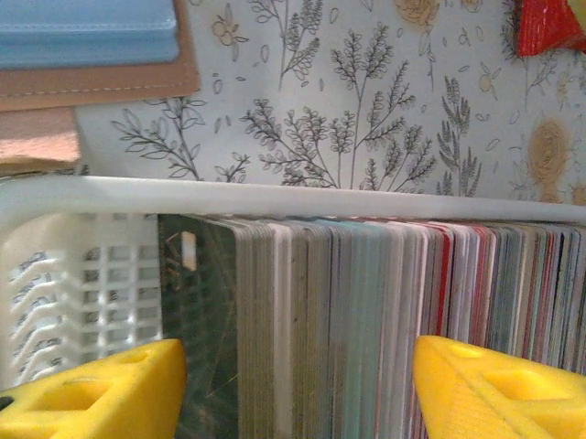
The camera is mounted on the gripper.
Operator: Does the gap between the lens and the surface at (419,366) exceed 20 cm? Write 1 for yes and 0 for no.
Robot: 0
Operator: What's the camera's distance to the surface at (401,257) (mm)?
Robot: roughly 108 mm
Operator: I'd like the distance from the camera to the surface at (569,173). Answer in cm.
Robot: roughly 24.8 cm
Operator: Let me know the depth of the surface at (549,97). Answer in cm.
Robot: roughly 22.6 cm
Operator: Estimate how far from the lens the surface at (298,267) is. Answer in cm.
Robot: roughly 9.2 cm
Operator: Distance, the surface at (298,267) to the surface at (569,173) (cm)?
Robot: roughly 25.1 cm
